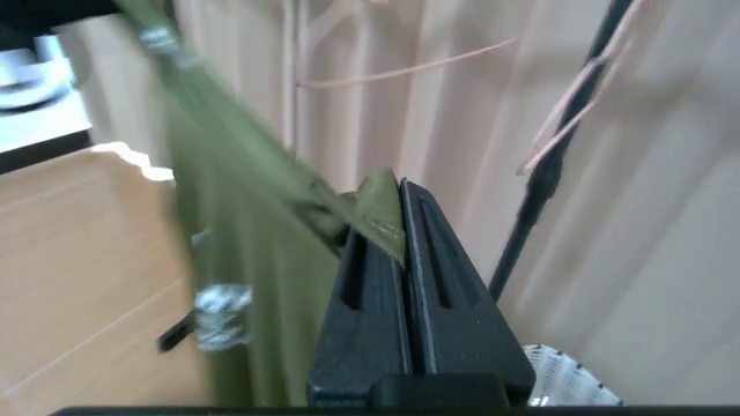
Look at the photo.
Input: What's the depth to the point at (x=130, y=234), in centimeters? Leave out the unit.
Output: 136
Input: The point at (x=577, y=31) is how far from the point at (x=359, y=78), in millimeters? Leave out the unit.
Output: 422
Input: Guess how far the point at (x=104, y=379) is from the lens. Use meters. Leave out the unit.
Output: 0.97
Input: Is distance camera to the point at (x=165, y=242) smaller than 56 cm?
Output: No.
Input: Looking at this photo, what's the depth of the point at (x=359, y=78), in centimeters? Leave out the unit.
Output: 82
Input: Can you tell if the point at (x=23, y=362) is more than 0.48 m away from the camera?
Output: Yes.
